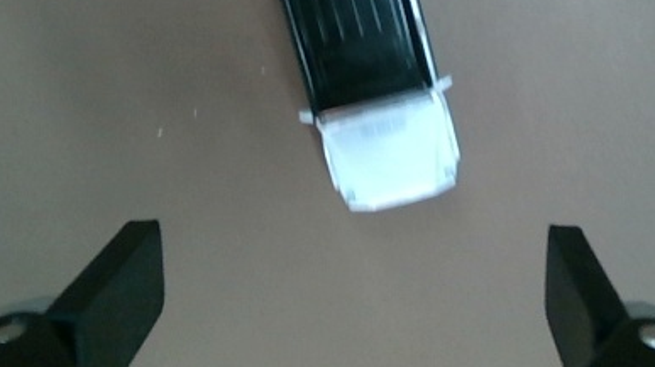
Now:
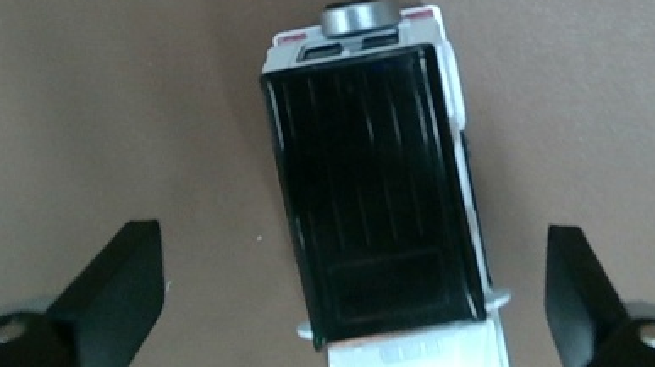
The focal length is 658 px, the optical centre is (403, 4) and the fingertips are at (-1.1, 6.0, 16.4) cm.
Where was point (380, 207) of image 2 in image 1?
[350, 11]
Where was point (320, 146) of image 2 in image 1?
out of view
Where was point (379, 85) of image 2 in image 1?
out of view
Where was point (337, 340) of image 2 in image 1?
[328, 109]
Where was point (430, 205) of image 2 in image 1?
[387, 9]
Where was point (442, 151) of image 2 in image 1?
out of view
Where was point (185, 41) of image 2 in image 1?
out of view
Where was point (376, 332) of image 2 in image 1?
[354, 101]
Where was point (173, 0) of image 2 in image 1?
out of view
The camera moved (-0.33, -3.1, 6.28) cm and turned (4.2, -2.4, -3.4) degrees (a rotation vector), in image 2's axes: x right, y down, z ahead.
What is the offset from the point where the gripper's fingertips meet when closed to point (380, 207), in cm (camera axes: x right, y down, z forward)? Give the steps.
In image 1: (350, 11)
Lens distortion: small
Without the rotation = (350, 11) rotated by (-4.2, 2.4, 3.4) degrees = (376, 57)
Shift in y = 57 - 207 = -150 px
Pixels from centre = 57 - 4 = 53 px
Depth = (focal length * move down - pixels from centre * move ahead) / shift = (658 * (-3.1) - 53 * 6.28) / (-150) = (-2039.8 - 332.84) / (-150) = -2372.64 / (-150) = 15.8 cm
Right of the camera = (x - centre x) * depth / focal length = (380 - 403) * 15.8 / 658 = -0.6 cm
Down from the camera = (y - centre y) * depth / focal length = (207 - 4) * 15.8 / 658 = 4.9 cm
From the fingertips = (right, down, depth) - fingertips = (-0.6, 4.9, 15.8) - (-1.1, 6.0, 16.4) = (0.5, -1.1, -0.6) cm
Is that point where the fingertips would close? maybe
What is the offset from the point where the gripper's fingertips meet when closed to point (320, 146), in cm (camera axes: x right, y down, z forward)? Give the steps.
In image 1: out of view, so can't triangulate
Depth ≈ 16.0 cm
Right of the camera = (x - centre x) * depth / focal length = (320 - 403) * 16.0 / 658 = -2.0 cm
Down from the camera = (y - centre y) * depth / focal length = (146 - 4) * 16.0 / 658 = 3.5 cm
From the fingertips = (right, down, depth) - fingertips = (-2.0, 3.5, 16.0) - (-1.1, 6.0, 16.4) = (-0.9, -2.5, -0.4) cm
Is that point where the fingertips would close? no
